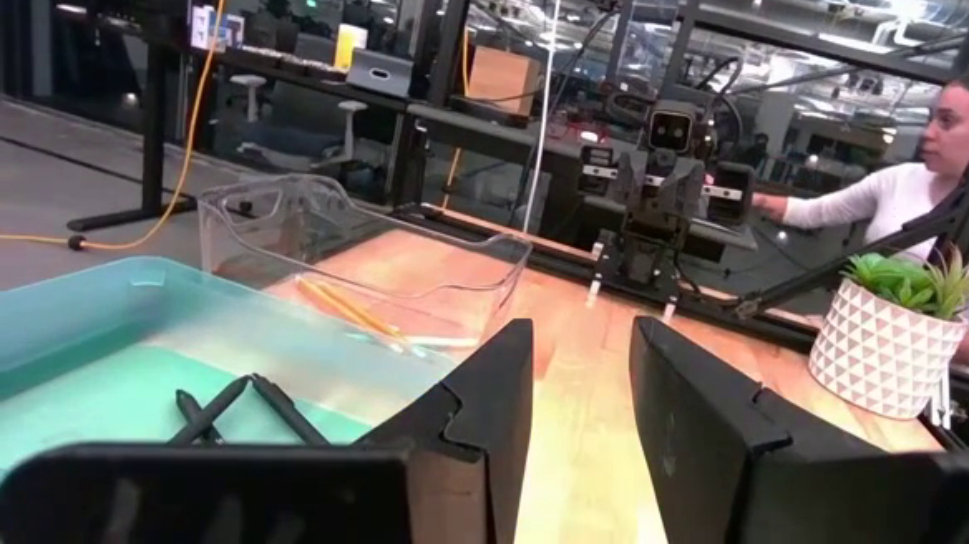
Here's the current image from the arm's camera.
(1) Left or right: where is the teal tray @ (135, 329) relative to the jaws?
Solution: Left.
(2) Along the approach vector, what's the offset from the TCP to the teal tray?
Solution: Approx. 24.4 cm.
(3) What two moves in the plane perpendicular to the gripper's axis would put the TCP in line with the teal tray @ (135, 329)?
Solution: Left by 30.0 cm, then down by 12.8 cm.
